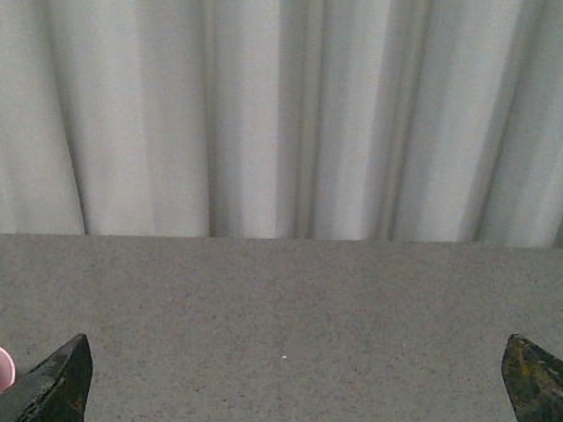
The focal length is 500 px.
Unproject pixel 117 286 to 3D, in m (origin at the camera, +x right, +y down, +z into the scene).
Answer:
(-0.196, 0.091, 0.582)

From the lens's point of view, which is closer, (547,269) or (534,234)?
(547,269)

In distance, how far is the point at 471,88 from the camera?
62.3 cm

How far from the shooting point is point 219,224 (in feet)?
2.388

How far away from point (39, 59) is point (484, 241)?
65.7cm

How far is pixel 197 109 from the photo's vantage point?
2.040 feet

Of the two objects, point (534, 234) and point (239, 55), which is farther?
point (534, 234)

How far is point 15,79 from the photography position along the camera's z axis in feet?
1.847

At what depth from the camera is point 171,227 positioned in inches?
27.31

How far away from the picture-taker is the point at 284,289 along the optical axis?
0.595 meters

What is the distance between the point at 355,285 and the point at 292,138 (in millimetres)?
202

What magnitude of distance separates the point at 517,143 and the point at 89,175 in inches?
22.69

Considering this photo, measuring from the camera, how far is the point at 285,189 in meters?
0.681

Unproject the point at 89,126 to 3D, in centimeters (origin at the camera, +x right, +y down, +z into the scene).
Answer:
(-24.3, -10.8, 62.4)

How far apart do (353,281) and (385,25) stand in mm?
298

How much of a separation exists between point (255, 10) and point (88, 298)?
37.7 cm

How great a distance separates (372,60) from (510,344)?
0.540 metres

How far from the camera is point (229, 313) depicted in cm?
54.9

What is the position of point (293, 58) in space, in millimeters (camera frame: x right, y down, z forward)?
(13, -180, 602)

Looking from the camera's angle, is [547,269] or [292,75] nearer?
[292,75]

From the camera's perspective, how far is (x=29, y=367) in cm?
46.5

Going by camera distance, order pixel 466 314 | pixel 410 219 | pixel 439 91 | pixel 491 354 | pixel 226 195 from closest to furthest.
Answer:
pixel 491 354
pixel 466 314
pixel 439 91
pixel 226 195
pixel 410 219

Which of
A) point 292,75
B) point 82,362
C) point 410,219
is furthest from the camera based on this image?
point 410,219
